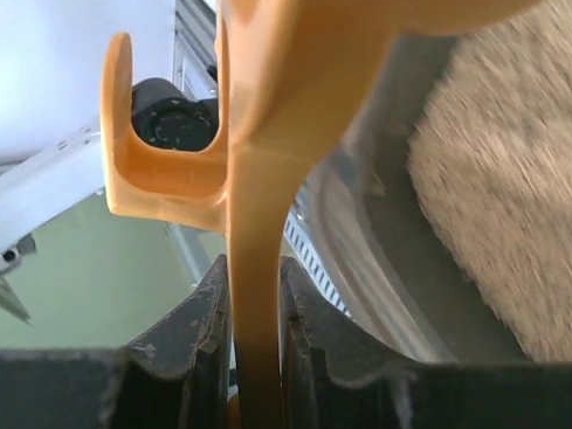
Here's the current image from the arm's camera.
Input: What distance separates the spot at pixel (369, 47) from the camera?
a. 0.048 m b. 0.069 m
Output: b. 0.069 m
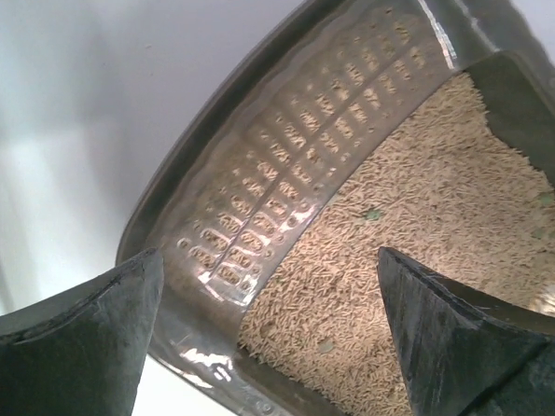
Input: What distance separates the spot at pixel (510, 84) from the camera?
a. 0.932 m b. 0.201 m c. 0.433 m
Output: b. 0.201 m
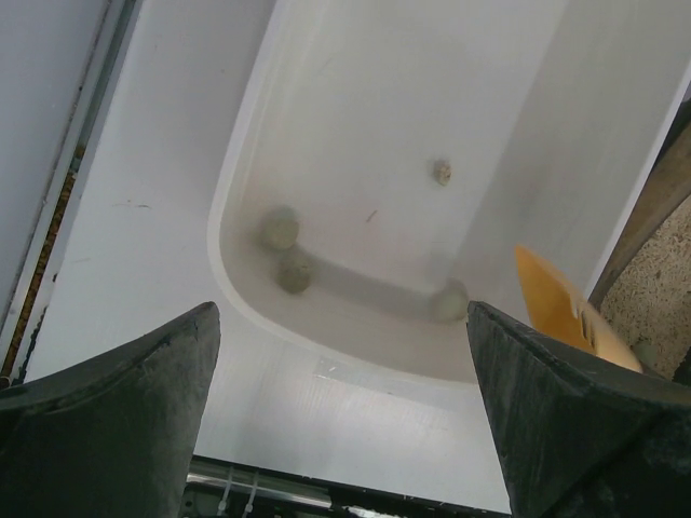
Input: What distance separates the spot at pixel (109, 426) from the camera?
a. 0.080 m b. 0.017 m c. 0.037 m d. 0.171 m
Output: a. 0.080 m
